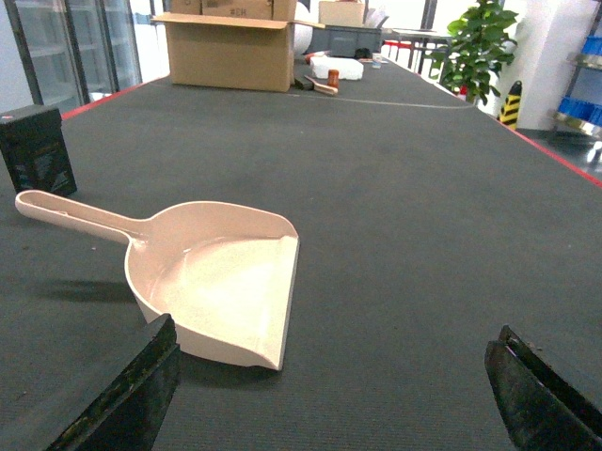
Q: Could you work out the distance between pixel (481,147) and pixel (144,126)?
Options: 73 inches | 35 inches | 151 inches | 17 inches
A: 35 inches
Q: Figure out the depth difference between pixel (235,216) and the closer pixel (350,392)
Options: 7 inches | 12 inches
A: 7 inches
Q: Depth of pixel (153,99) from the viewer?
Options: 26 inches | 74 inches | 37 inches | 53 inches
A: 53 inches
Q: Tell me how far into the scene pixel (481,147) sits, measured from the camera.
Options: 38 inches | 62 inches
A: 38 inches
